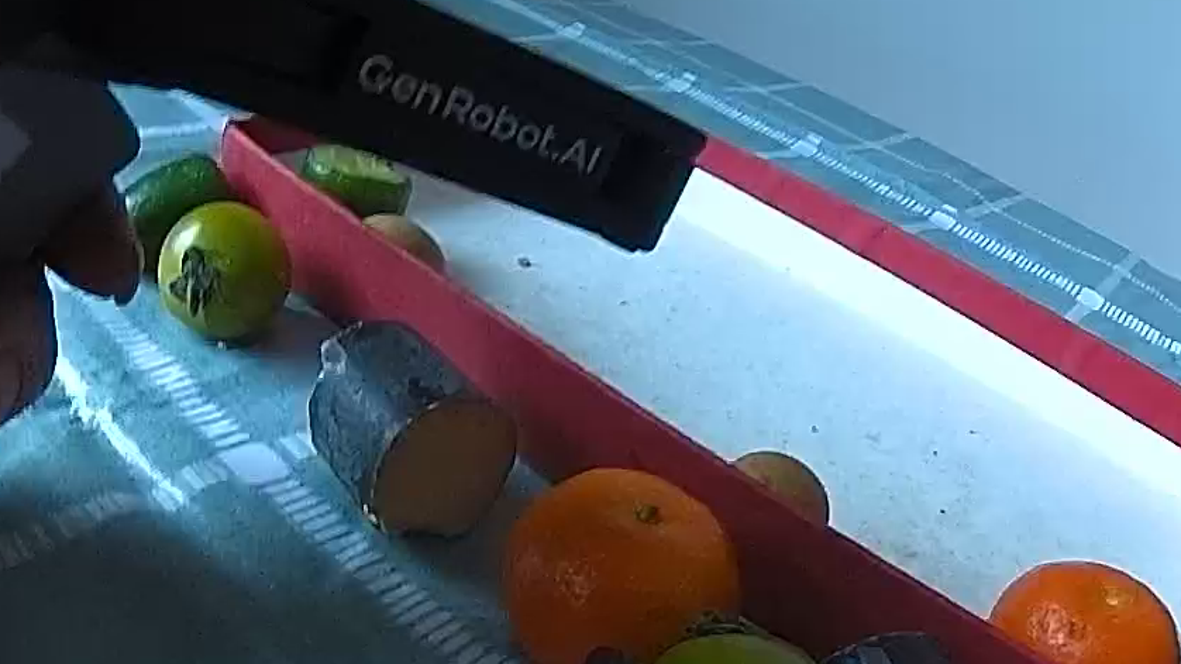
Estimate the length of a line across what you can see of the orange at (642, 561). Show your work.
Physical size: about 4.2 cm
Edge pixels: (503, 593), (732, 541)
Apparent size = sqrt((732 - 503)^2 + (593 - 541)^2) = 235 px
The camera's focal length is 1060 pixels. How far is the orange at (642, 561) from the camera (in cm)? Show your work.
Distance from the camera = focal length * physical size / apparent size = 1060 * 4.2 / 235 = 18.9 cm
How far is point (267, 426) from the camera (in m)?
0.22
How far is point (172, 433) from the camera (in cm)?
20.5
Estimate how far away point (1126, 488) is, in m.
0.34
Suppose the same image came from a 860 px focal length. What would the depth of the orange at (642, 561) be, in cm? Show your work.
Distance from the camera = focal length * physical size / apparent size = 860 * 4.2 / 235 = 15.4 cm
